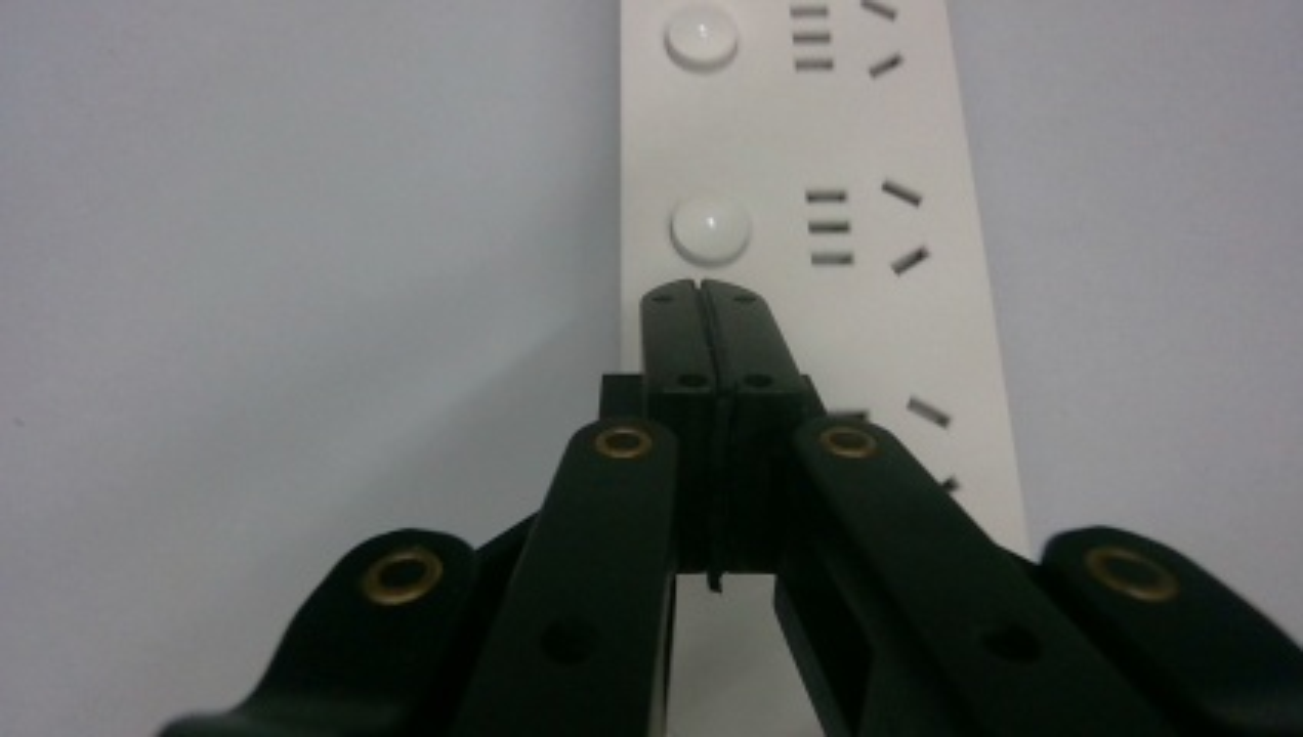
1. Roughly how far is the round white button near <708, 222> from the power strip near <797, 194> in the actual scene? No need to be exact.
Approx. 0.02 m
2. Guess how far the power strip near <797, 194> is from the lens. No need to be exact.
Approx. 0.13 m
